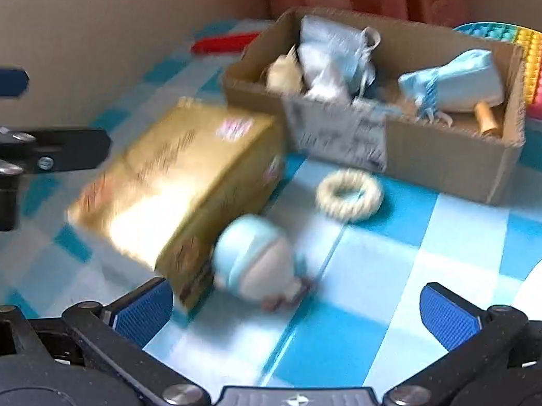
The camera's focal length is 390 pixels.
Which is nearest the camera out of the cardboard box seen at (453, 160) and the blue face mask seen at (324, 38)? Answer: The cardboard box.
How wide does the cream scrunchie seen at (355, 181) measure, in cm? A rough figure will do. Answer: ~5 centimetres.
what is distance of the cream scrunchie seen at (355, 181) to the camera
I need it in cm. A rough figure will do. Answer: ~28 centimetres.
